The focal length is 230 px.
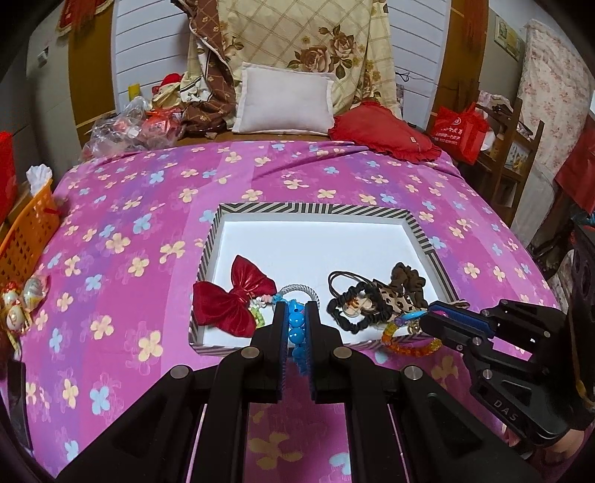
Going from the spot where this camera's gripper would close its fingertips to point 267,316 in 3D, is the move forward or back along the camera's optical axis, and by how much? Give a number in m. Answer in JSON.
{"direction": "forward", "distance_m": 0.121}

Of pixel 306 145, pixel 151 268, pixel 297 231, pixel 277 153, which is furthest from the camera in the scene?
pixel 306 145

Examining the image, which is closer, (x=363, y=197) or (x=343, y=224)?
(x=343, y=224)

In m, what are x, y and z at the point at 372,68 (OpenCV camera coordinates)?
(0.325, -0.787, 0.722)

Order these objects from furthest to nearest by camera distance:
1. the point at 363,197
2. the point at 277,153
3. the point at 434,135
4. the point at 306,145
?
the point at 434,135, the point at 306,145, the point at 277,153, the point at 363,197

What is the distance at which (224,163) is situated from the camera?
0.512 m

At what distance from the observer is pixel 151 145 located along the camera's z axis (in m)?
0.645

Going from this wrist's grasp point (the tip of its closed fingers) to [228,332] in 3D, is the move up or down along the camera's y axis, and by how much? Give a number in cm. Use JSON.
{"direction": "down", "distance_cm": 5.4}

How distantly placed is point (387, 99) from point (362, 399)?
3.713 feet

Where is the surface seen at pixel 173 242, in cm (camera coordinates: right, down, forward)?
(-19.4, -1.1, 32.1)

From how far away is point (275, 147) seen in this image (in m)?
0.579

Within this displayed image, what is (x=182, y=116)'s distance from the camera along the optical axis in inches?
27.72

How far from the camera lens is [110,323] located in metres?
0.212

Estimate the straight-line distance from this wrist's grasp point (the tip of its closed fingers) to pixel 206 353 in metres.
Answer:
0.142

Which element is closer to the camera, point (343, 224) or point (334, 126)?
point (343, 224)

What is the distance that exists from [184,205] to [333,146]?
0.462 metres

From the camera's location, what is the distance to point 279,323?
3.91 inches

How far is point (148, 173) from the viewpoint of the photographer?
468mm

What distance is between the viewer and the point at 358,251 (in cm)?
33.7

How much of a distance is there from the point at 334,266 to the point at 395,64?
115.2 cm

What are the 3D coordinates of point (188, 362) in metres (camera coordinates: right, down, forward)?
(-0.117, 0.122, 0.204)

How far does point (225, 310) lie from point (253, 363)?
0.541 feet

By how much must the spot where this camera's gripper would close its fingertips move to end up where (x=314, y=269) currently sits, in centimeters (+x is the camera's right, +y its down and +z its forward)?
(2.2, -0.8, 17.6)

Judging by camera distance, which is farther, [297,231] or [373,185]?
[373,185]

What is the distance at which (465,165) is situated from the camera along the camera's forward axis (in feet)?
3.043

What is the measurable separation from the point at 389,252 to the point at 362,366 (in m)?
0.300

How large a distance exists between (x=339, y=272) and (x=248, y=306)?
0.423 feet
